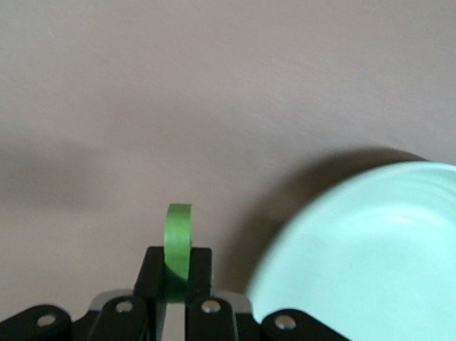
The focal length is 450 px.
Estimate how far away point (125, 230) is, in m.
0.235
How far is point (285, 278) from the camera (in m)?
0.244
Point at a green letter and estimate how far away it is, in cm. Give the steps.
Pixel: (178, 250)
Edge pixels: (178, 204), (178, 302)
Apparent size = 302 − 204 = 98 px
True size ≈ 3.1 cm
Depth = focal length × true size / apparent size = 450 × 3.1 / 98 = 14.2 cm
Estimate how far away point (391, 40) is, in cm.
25.0
